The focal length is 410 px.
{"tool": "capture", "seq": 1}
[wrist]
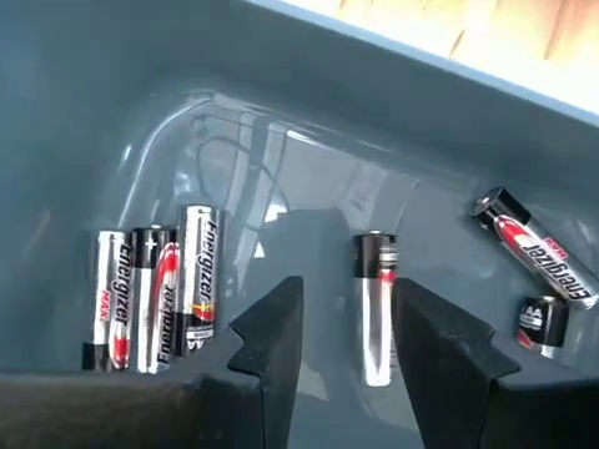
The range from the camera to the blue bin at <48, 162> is 11.3 cm.
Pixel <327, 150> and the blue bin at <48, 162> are 8.4 cm apart.
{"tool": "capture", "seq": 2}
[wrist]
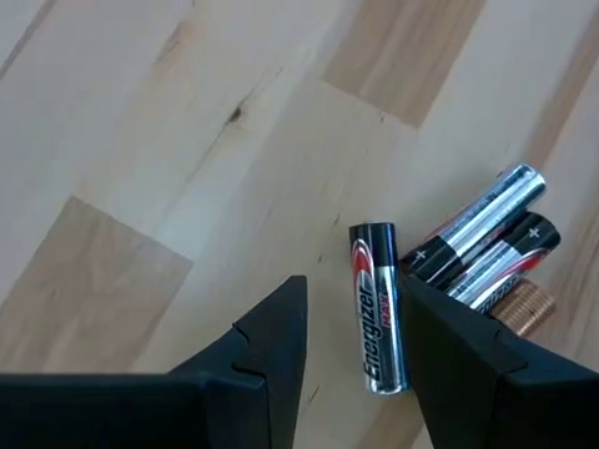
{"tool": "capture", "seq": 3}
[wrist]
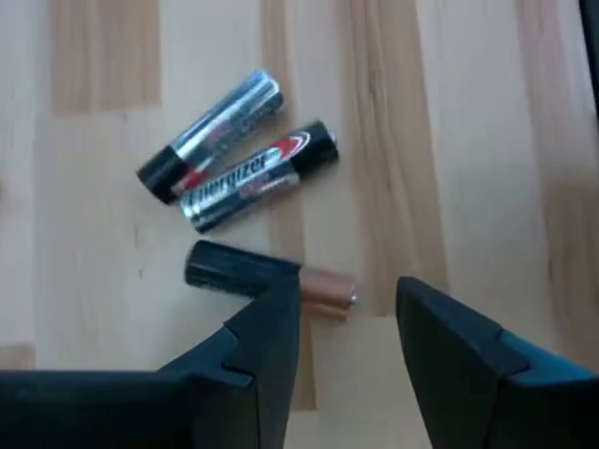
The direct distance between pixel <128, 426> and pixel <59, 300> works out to 11.0 cm.
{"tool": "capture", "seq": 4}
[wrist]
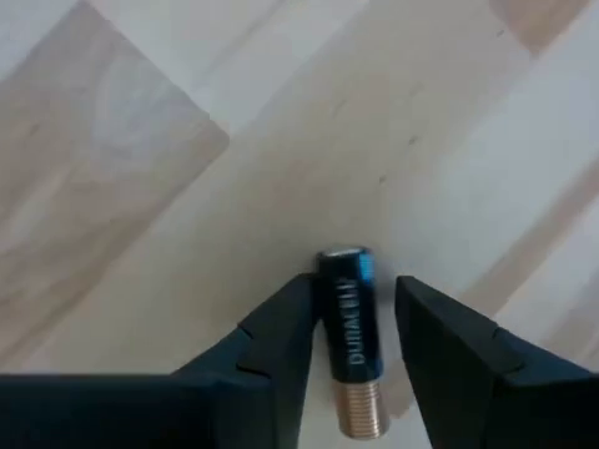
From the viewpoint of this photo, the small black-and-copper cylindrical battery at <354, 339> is 8.7 cm away.
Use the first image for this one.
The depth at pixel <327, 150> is 14.0 cm.
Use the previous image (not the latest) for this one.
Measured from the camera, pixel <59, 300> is 12.9 cm away.
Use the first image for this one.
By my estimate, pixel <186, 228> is 13.1 cm from the camera.
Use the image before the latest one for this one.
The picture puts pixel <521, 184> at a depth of 12.5 cm.
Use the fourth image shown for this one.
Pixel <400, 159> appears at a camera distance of 8.4 cm.
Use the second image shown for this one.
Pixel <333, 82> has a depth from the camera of 13.6 cm.
